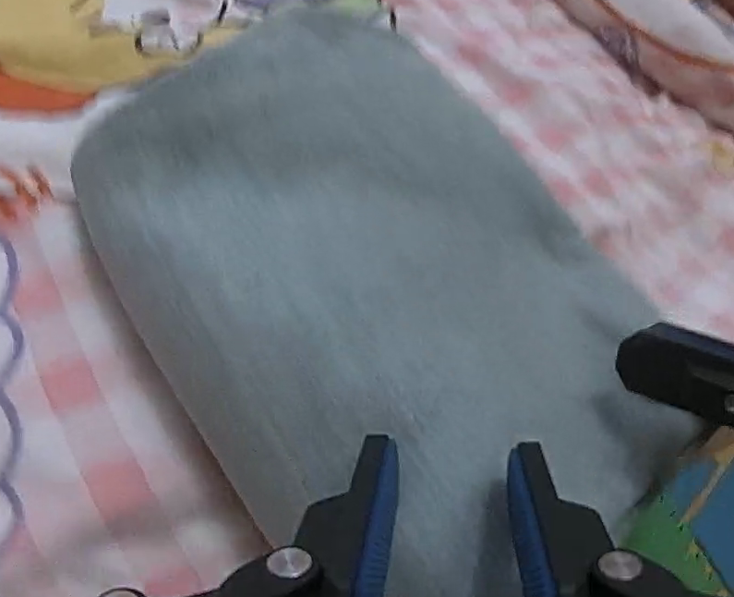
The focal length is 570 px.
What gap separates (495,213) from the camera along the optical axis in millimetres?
190

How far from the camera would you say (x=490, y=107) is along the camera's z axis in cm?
28.2

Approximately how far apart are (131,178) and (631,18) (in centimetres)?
38.6

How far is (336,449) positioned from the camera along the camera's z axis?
132mm

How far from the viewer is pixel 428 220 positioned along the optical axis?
0.178 meters

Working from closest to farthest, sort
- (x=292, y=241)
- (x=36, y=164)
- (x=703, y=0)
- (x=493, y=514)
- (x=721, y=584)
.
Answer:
(x=493, y=514)
(x=292, y=241)
(x=36, y=164)
(x=703, y=0)
(x=721, y=584)

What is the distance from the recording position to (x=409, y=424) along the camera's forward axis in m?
0.139

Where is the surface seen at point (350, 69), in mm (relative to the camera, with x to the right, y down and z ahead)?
(-8, -84, 196)

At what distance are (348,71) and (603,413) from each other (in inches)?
5.80

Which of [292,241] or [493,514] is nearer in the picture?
[493,514]

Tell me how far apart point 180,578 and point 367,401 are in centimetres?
7.1

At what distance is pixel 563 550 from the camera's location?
0.082 metres

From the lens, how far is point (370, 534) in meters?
0.091

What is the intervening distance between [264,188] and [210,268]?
32mm

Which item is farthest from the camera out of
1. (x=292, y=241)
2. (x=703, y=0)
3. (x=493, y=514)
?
(x=703, y=0)

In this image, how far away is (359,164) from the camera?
179mm

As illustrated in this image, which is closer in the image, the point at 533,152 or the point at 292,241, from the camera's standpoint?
the point at 292,241

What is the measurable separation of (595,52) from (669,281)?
0.217 meters

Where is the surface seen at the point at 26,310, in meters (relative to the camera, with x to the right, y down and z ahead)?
(-0.109, 0.003, 0.156)

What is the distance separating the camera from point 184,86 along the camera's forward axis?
16.8cm

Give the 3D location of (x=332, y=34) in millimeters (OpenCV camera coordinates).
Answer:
(-16, -103, 204)

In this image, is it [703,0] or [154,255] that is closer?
[154,255]

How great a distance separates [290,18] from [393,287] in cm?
12.0
